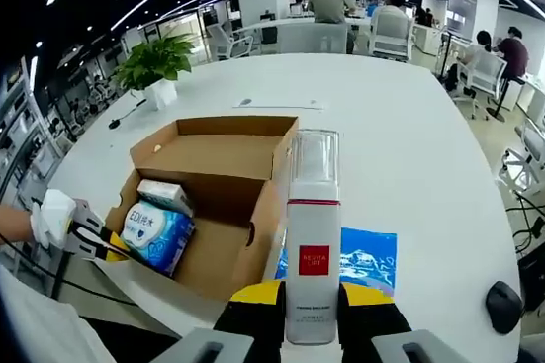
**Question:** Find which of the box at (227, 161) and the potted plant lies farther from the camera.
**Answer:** The potted plant.

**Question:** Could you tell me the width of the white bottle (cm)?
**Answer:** Approx. 2.5cm.

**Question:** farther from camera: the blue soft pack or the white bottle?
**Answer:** The blue soft pack.

